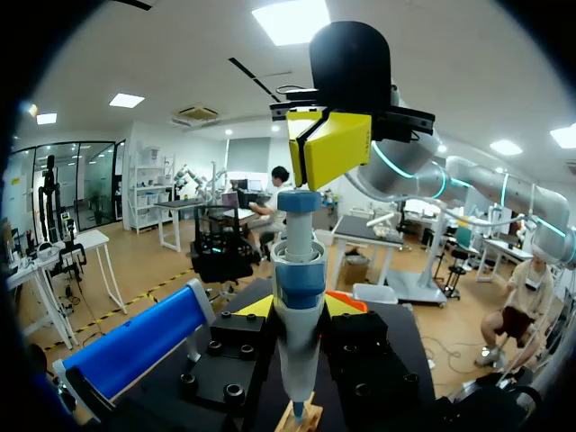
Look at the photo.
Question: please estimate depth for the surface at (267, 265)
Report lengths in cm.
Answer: 272.1 centimeters

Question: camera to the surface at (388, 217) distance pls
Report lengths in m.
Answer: 2.121 meters

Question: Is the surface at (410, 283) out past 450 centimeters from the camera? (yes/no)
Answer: no

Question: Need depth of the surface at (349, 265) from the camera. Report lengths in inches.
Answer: 87.7 inches

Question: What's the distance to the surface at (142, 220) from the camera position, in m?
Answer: 3.260 meters

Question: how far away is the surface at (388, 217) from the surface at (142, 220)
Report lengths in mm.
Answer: 4702 millimeters

